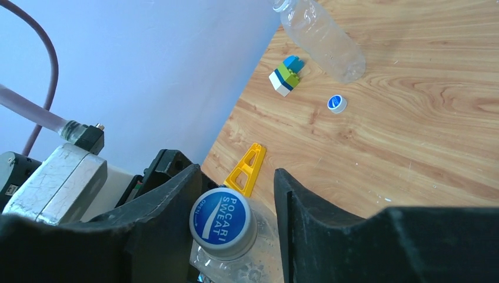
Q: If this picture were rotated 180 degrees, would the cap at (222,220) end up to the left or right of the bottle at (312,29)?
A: right
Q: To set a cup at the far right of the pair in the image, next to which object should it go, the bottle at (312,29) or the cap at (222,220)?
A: the bottle
